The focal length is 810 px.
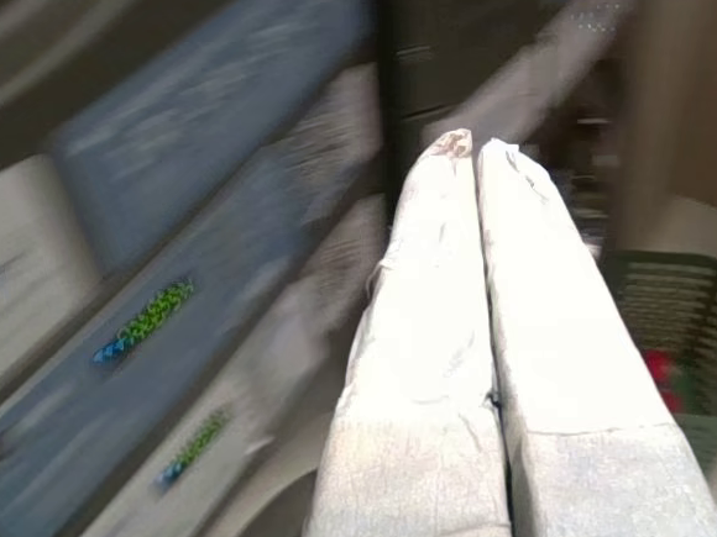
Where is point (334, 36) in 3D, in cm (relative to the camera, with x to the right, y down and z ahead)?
(-1.7, -17.2, 59.1)

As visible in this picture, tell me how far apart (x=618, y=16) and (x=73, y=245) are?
3.189ft

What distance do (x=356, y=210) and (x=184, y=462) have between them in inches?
10.34

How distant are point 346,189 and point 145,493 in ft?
0.94

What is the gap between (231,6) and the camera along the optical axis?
0.48m

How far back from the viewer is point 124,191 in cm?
43.8

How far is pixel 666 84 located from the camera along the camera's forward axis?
146.7 cm

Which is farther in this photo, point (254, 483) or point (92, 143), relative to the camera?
point (254, 483)

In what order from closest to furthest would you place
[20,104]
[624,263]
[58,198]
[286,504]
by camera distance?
1. [20,104]
2. [58,198]
3. [286,504]
4. [624,263]

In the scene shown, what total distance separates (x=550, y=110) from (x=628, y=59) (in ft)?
1.28

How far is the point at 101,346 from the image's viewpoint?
0.46 m

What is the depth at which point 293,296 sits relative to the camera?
2.109ft

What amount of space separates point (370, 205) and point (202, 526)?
0.30 meters

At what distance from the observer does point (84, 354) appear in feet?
1.47

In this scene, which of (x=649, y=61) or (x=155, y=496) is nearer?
(x=155, y=496)

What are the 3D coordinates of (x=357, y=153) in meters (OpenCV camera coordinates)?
(0.000, -0.098, 0.685)

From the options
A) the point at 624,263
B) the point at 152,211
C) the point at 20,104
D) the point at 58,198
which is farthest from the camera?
the point at 624,263

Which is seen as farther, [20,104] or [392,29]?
[392,29]

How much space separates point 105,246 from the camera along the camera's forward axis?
17.20 inches

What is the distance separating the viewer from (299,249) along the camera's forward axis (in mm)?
631

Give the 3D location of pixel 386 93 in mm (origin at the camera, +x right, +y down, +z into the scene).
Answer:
(25, -153, 695)

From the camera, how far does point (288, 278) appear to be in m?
0.63

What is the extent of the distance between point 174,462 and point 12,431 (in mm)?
152
